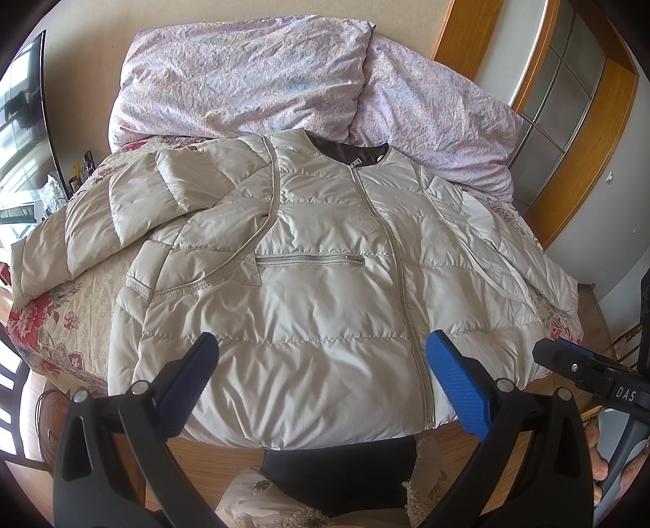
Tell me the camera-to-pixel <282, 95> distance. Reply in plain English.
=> Pixel <282, 95> appears at a camera distance of 17.7 inches.
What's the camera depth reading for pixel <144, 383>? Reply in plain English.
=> The camera sees pixel <144, 383> at a depth of 2.4 inches.
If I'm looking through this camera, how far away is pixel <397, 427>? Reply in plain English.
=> The estimated depth of pixel <397, 427> from the camera is 6.7 inches.
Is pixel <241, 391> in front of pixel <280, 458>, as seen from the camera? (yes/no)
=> Yes
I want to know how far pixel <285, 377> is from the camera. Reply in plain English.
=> From the viewpoint of this photo, pixel <285, 377> is 7.1 inches away.
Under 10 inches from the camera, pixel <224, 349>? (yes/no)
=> Yes
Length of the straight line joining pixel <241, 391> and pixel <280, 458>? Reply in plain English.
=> Pixel <280, 458> lies at a distance from pixel <241, 391> of about 11.2 inches.
